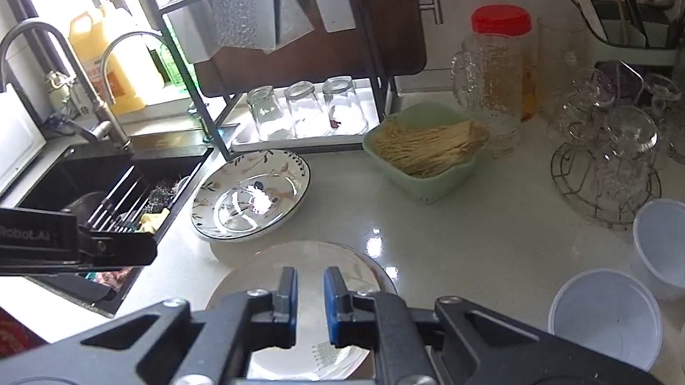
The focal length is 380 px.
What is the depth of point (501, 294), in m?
0.33
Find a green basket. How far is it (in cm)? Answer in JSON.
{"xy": [429, 114], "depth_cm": 49.8}
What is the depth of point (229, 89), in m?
0.66
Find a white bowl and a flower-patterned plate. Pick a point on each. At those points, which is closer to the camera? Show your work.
White bowl: at (603, 310), depth ≈ 26.8 cm
Flower-patterned plate: at (256, 190), depth ≈ 56.6 cm
Compare the depths: 26.8 < 56.6
Answer: white bowl
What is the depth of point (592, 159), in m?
0.41
